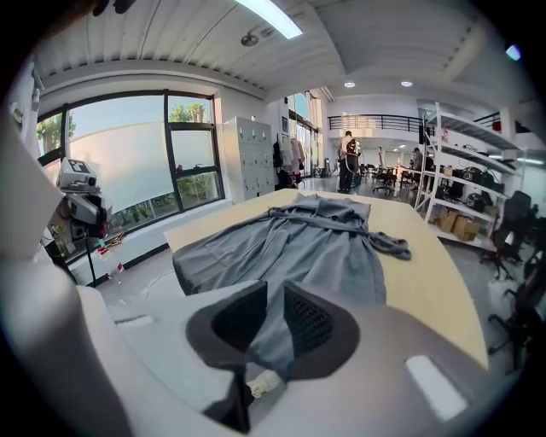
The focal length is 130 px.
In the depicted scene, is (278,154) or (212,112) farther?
(278,154)

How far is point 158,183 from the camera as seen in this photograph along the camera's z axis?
1.605 metres

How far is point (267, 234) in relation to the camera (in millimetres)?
389

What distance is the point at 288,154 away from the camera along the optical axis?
3.112 meters

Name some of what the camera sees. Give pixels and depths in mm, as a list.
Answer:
- dress [299, 243]: 339 mm

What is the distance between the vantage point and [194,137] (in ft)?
6.190

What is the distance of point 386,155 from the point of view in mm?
5150

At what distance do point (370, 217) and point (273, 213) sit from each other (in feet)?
1.368

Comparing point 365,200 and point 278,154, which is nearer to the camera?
point 365,200

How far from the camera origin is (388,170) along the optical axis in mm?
2579

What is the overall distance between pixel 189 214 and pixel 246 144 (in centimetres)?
153.0

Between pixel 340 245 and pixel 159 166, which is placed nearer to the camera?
pixel 340 245

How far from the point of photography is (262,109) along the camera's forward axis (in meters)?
2.584

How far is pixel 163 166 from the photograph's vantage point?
1606 millimetres

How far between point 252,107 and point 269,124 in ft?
2.049

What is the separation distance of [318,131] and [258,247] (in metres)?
7.201

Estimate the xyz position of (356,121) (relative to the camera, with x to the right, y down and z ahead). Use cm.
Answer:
(439.0, -517.2, 523.2)

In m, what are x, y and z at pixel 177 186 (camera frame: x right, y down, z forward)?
(-1.642, -0.536, 1.857)
